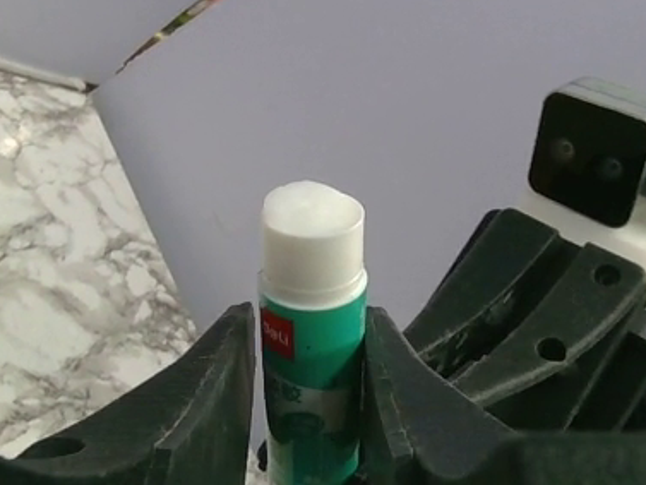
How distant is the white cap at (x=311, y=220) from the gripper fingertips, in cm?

4.2 cm.

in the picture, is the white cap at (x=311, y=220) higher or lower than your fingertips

Higher.

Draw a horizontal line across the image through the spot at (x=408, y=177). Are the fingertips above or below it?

Below.

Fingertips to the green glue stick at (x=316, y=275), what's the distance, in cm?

3.8 cm.

